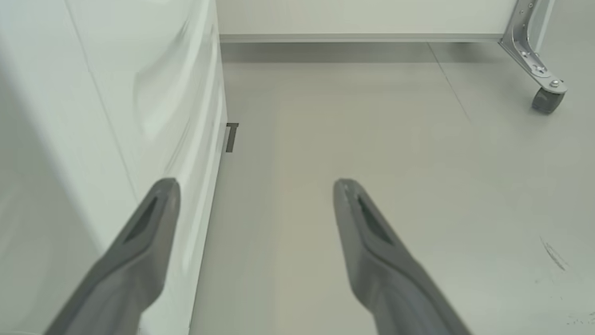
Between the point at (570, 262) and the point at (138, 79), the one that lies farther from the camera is the point at (570, 262).
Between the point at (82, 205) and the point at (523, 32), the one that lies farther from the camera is the point at (523, 32).
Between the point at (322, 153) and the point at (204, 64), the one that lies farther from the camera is the point at (322, 153).
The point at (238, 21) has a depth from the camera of 806 mm.
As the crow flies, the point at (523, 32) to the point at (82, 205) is 913 mm.
